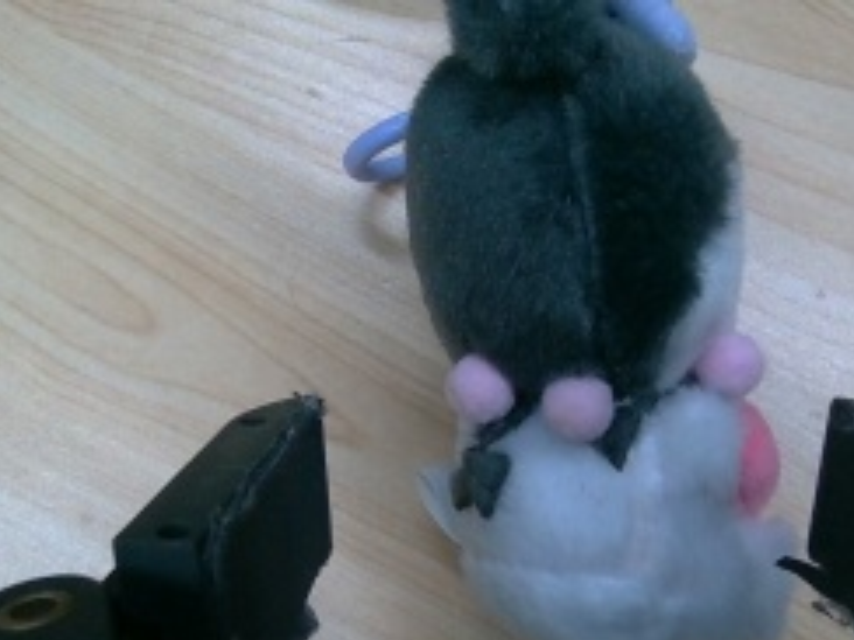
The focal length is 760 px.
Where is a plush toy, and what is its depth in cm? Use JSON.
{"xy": [596, 501], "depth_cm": 10.4}
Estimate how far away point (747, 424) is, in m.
0.093
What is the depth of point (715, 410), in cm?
10.5
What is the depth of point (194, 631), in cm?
6.8
